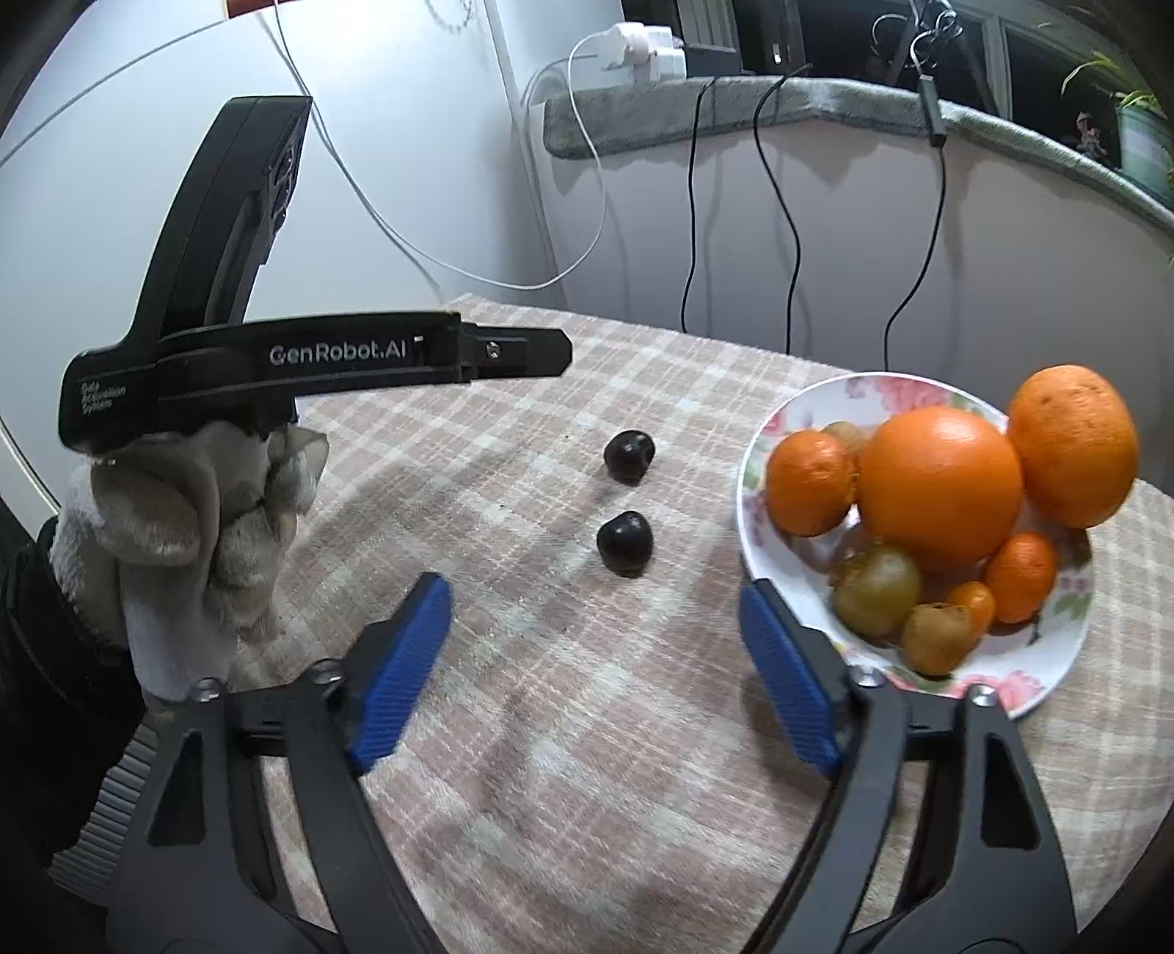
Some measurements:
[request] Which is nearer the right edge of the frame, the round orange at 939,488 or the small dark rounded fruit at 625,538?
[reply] the round orange
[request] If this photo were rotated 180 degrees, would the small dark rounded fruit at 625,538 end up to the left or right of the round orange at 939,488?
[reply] right
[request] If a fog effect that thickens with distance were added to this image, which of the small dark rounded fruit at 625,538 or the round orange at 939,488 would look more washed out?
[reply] the small dark rounded fruit
